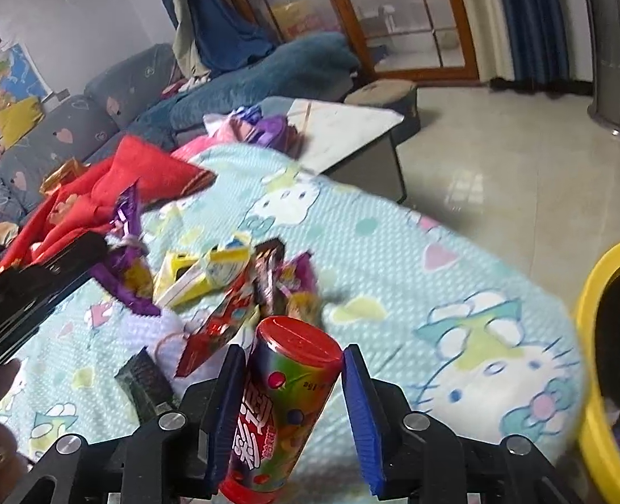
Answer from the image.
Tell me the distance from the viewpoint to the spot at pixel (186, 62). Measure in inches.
About 83.8 inches from the camera.

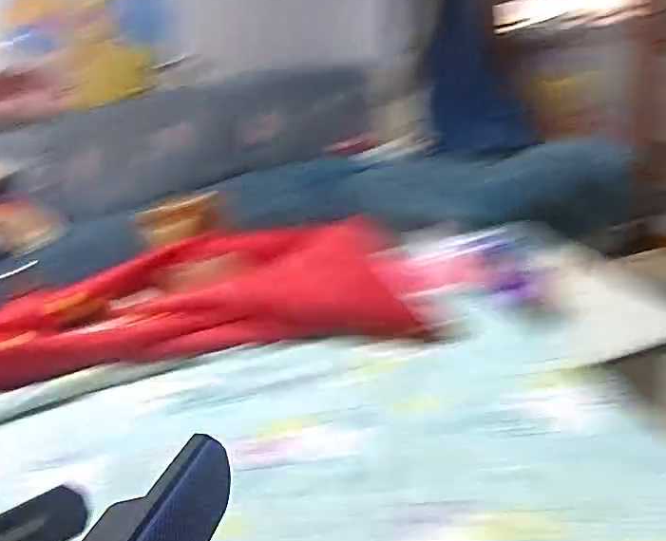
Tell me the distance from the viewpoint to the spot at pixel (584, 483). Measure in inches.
About 13.6 inches from the camera.

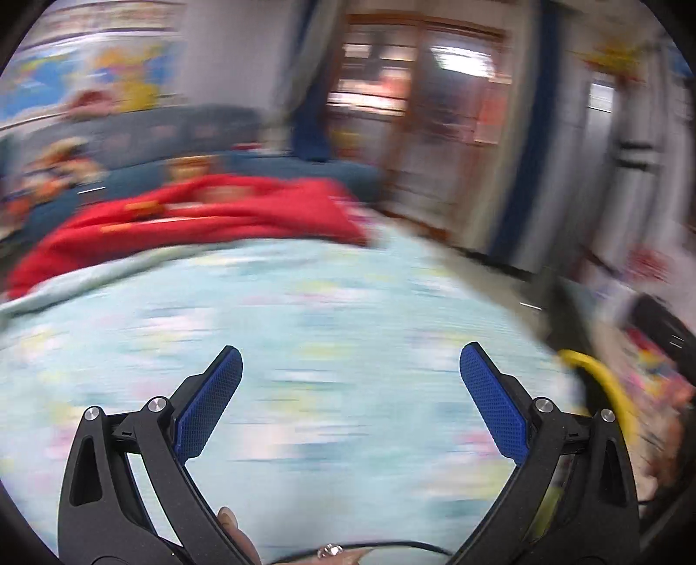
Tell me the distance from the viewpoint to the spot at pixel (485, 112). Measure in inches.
About 71.6 inches from the camera.

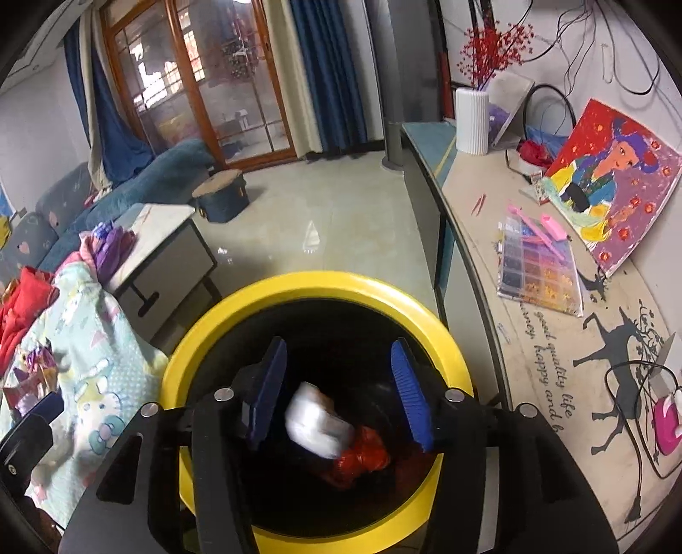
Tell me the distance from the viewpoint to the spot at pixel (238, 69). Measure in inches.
About 59.3 inches from the camera.

